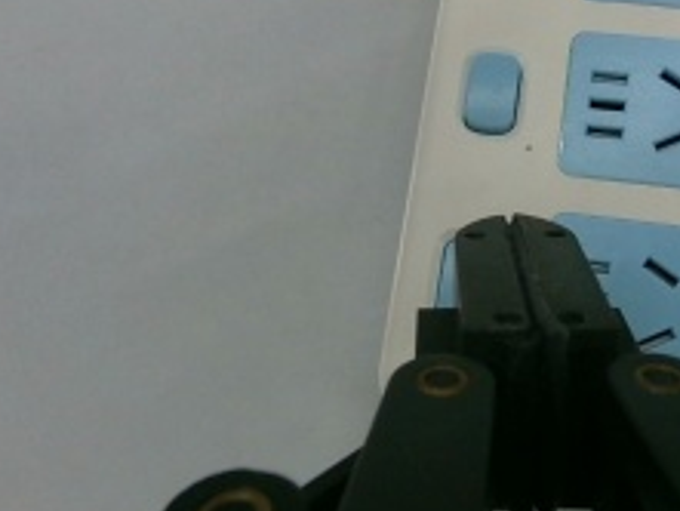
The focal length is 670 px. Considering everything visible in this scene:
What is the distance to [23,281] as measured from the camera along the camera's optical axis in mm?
199

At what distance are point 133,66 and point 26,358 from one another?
0.282 ft

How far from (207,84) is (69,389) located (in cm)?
9.0

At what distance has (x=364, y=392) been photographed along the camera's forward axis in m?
0.169

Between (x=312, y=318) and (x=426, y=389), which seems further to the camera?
(x=312, y=318)

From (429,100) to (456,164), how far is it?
0.055 feet

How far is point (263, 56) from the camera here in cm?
19.4

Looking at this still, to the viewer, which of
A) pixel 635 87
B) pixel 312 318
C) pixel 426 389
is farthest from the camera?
pixel 312 318

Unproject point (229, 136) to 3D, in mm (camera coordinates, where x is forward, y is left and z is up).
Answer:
(192, 30, 33)

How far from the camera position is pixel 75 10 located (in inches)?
8.41

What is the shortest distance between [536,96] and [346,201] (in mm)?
60

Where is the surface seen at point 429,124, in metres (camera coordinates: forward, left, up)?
(0.146, -0.020, 0.029)

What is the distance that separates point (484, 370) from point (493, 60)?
0.300ft

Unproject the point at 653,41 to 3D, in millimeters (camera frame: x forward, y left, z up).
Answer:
(135, -69, 47)

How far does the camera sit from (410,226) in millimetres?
143

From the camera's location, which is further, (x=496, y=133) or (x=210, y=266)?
(x=210, y=266)

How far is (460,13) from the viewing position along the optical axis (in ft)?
0.489

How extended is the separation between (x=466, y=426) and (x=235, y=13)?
16.6cm

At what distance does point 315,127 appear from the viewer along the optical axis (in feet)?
0.609

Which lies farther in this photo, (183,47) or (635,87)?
(183,47)

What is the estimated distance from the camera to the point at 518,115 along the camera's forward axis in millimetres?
141

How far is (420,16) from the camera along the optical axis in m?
0.184

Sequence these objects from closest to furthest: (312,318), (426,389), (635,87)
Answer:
(426,389)
(635,87)
(312,318)
